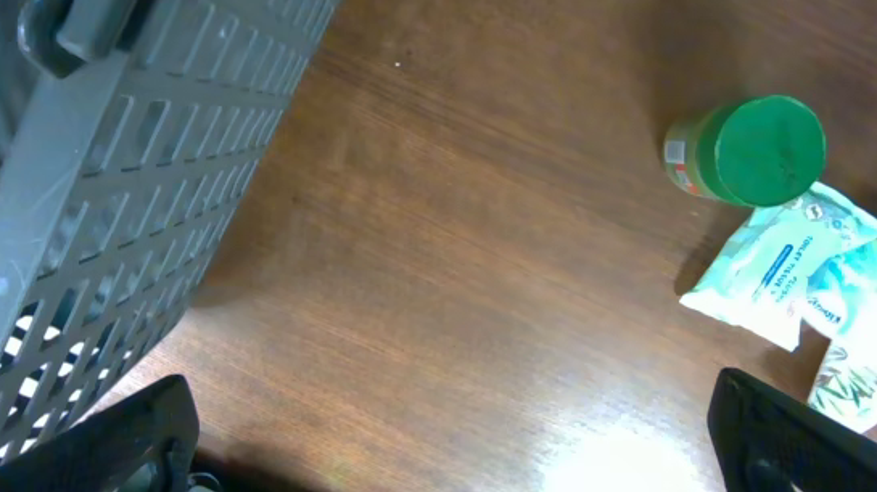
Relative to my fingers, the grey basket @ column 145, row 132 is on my left.
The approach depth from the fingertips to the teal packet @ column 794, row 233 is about 23.8 cm.
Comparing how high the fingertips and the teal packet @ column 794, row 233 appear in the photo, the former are lower.
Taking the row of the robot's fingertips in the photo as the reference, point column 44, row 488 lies below it.
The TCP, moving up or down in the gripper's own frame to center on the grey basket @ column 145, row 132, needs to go 2.1 cm up.
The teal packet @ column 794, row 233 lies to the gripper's right.
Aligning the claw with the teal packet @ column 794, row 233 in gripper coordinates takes 22.6 cm right and 9.2 cm down.
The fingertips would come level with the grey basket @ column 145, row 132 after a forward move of 9.9 cm.
